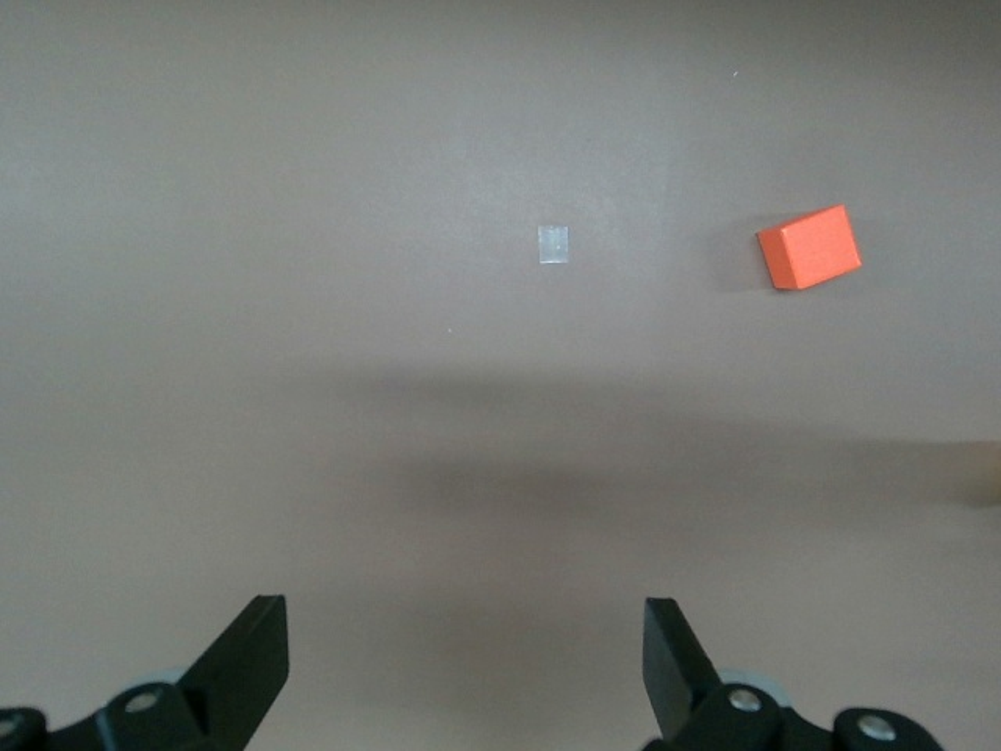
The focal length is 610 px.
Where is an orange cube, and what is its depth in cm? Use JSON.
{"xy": [810, 249], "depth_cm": 45.1}
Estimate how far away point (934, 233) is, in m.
0.490
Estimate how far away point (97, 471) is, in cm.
55.8
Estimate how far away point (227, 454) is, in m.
0.549
